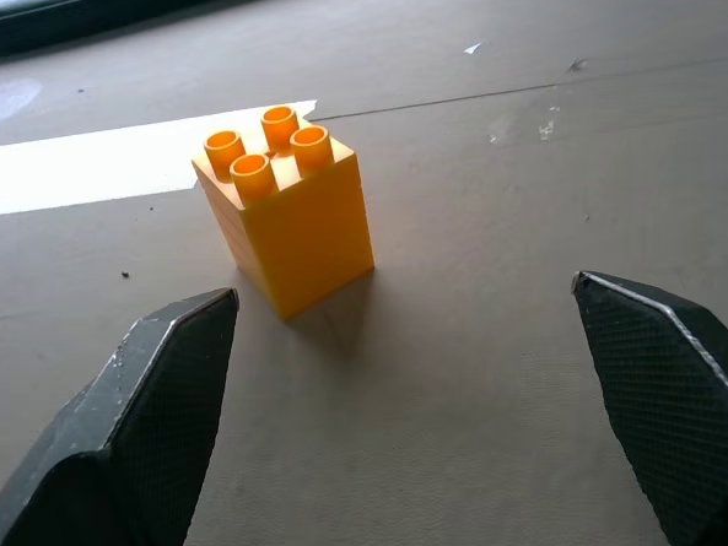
Is distance camera to the spot at <503, 539> smaller than 4 cm? Answer yes or no.
=> No.
Is distance camera to the spot at <158, 259> smaller than 10 cm? Answer yes or no.
=> No.
Is distance camera to the spot at <281, 43> smaller than 18 cm? Answer yes or no.
=> No.
Is distance camera to the spot at <410, 314> smaller than 30 cm? Answer yes or no.
=> Yes.
Is distance camera to the spot at <473, 470> smaller than 20 cm? Answer yes or no.
=> Yes.
Is distance camera to the spot at <429, 113> smaller than 17 cm? Answer yes or no.
=> No.
The spot at <42, 135>: more than 10 cm from the lens or not? Answer yes or no.
=> Yes.
